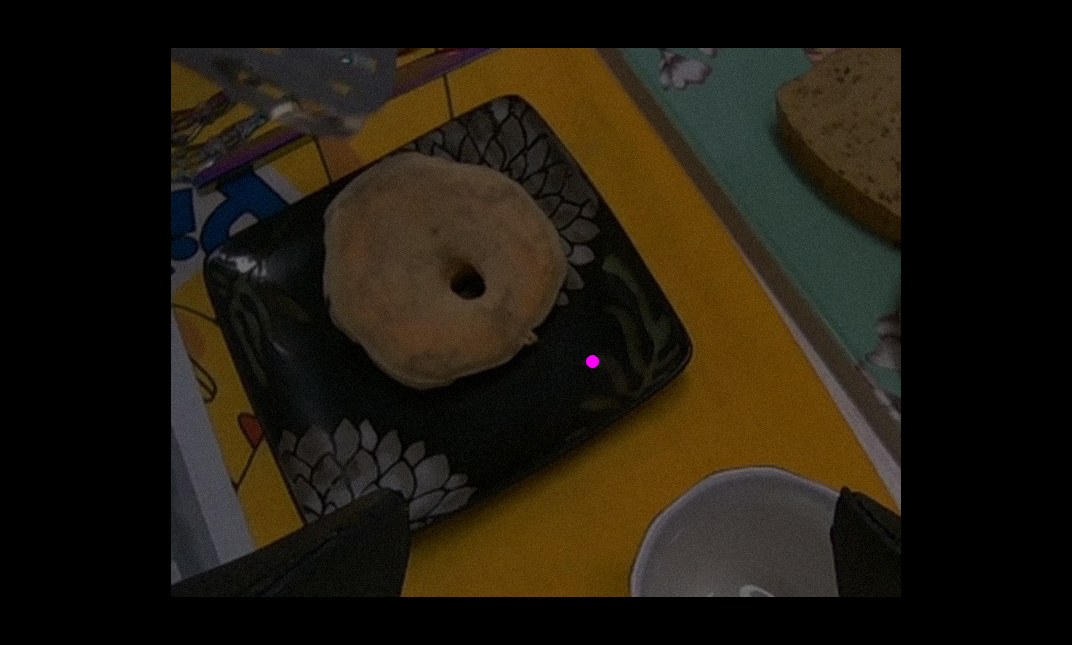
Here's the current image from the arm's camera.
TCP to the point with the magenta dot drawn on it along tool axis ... 18.2 cm
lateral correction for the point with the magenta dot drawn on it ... Left by 2.4 cm
